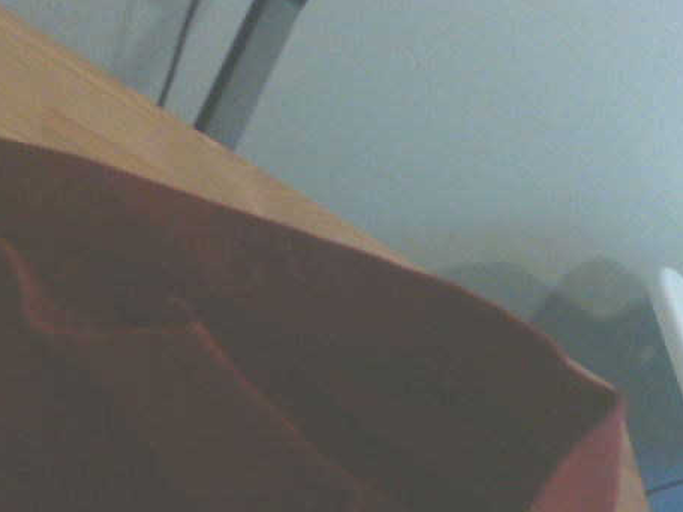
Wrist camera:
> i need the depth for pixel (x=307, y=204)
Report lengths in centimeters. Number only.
53.6
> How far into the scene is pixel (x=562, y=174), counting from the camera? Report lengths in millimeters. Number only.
1033
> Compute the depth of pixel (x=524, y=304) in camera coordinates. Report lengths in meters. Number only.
1.231
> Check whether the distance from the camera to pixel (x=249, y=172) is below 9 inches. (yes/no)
No
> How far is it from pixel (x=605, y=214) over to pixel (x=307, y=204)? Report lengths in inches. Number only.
25.9
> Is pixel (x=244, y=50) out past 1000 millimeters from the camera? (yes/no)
No
